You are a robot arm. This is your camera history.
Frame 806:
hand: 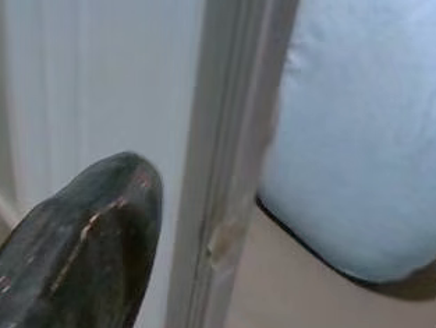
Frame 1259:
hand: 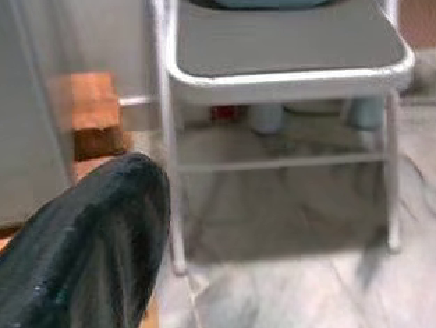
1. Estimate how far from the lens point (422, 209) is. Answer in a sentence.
Its depth is about 44.8 in.
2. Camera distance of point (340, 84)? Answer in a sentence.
It's about 32.2 in away.
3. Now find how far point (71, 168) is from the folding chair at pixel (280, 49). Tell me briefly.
Approximately 14.6 in.
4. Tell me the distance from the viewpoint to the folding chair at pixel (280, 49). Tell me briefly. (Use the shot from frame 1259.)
Maybe 34.2 in.
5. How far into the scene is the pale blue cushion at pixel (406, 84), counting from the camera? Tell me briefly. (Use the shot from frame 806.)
23.6 in or so.
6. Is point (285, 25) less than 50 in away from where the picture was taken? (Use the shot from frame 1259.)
Yes
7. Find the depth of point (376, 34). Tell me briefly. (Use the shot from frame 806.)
Somewhere near 24.4 in.
